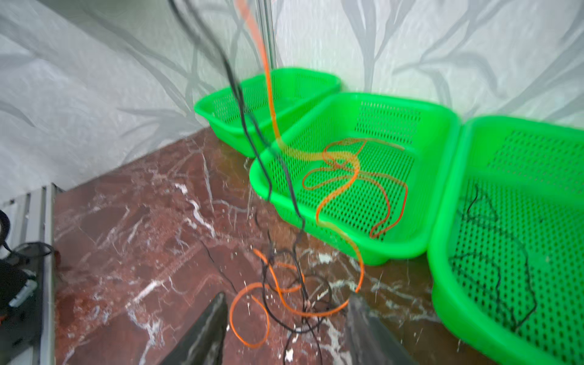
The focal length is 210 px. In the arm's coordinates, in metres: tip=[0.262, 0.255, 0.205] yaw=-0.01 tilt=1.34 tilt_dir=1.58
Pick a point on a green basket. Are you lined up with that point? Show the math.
Green basket: pixel (505, 251)
Spot straight below the gripper: below the picture
Offset right in the picture: about 0.298 m
Offset up in the picture: about 0.120 m
Picture right, in the arm's axes = (cos(yaw), sin(yaw)) = (cos(-0.01), sin(-0.01)) = (1.000, -0.010)
Picture up, in the arm's axes = (-sin(yaw), cos(yaw)) = (0.010, 1.000)
Move = offset right * picture right + offset up * picture up = 0.298 * (1.000, -0.010) + 0.120 * (0.010, 1.000) = (0.299, 0.117) m
New position = tip + move = (0.262, 0.255) + (0.299, 0.117) = (0.561, 0.372) m
Distance to move = sqrt(0.299^2 + 0.117^2) = 0.321 m
Lined up (within 0.02 m)? 0.321 >= 0.02, so no
